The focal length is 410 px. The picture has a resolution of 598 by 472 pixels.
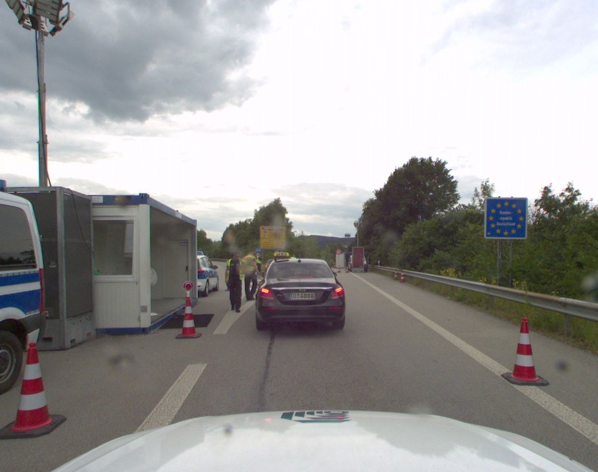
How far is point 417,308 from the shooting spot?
11803mm

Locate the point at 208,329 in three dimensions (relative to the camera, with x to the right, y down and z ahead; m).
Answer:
(-1.84, 1.90, 8.40)

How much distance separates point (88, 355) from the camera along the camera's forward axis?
649cm

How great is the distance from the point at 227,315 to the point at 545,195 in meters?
12.8

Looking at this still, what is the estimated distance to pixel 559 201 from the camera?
614 inches

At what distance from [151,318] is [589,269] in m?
11.3

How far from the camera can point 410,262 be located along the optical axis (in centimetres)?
2705

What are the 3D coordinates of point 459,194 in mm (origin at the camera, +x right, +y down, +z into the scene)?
(17551, -4370, 44858)

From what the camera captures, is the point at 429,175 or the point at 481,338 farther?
the point at 429,175

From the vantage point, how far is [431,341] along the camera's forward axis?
7.21 meters

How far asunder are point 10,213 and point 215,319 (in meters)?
5.39

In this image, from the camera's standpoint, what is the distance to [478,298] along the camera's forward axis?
1284 cm

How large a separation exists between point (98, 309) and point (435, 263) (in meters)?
18.6

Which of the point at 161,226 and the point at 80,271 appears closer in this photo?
the point at 80,271

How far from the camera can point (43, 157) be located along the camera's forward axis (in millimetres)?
7533

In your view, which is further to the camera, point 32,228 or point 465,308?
point 465,308

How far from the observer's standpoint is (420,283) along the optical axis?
21.9 metres

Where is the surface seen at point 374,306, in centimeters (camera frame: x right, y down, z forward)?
(229, 212, 1232)

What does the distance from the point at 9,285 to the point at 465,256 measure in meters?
20.4

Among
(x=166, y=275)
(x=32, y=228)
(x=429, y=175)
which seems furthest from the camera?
(x=429, y=175)

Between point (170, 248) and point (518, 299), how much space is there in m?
10.8

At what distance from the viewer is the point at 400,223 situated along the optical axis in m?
42.3

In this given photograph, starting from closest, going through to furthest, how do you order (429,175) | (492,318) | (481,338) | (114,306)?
(481,338), (114,306), (492,318), (429,175)
